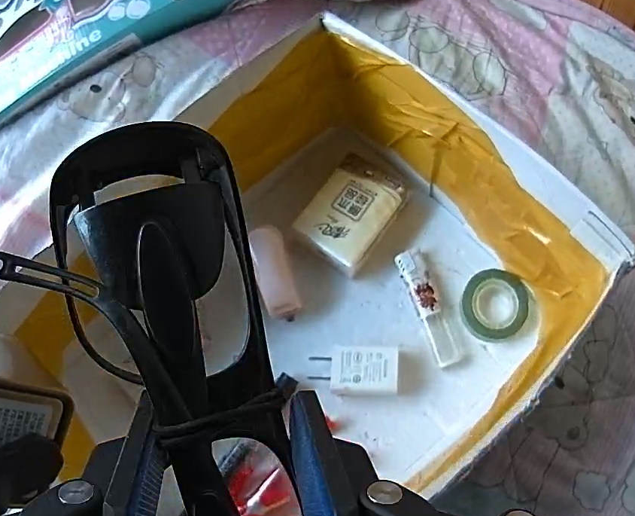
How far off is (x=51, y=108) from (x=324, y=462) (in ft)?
1.407

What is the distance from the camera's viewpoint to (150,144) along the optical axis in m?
0.106

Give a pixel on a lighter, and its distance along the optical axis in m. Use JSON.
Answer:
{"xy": [429, 307], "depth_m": 0.299}

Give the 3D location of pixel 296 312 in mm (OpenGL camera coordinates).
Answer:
(-14, -38, -318)

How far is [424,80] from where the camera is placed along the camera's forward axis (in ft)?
0.775

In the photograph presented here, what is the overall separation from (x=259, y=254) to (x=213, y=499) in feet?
0.669

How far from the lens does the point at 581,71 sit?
0.363 m

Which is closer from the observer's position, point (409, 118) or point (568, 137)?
point (409, 118)

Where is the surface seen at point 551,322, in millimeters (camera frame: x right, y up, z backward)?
(154, -39, -272)

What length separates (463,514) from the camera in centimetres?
25.6

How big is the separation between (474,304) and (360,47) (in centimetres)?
17.7

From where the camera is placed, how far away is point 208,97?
25.0 cm

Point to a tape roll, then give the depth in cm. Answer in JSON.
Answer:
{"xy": [496, 303], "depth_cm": 29.9}

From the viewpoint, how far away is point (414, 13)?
0.410 metres

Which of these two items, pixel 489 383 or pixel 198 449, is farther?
pixel 489 383

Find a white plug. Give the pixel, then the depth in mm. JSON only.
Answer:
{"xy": [362, 370], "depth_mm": 278}

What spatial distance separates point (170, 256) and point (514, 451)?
0.869ft

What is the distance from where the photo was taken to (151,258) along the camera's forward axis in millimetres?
99

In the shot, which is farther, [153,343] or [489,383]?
[489,383]

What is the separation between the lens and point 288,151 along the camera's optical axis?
342 mm
